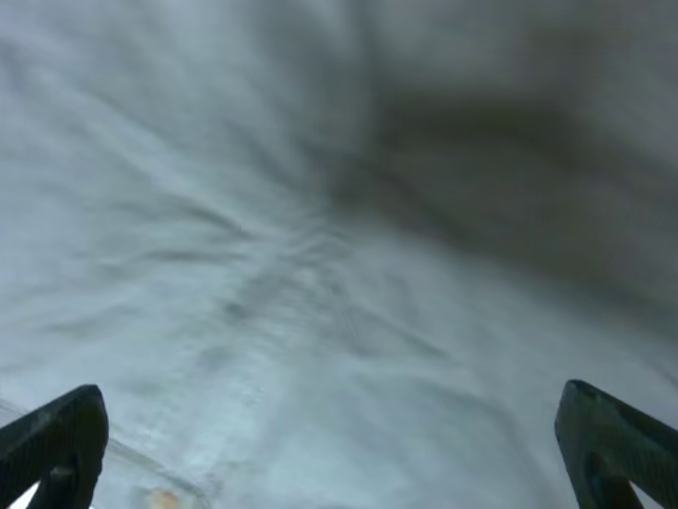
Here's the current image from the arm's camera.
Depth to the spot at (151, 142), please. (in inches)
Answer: Roughly 9.1 in.
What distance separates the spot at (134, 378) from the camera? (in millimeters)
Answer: Approximately 230 mm.
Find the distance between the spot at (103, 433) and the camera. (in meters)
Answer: It's 0.093 m away.
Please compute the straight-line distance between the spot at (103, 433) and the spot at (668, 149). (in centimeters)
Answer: 21.0 cm or so.
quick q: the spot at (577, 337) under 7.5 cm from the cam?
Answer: no
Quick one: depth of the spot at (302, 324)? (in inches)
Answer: About 8.3 in.
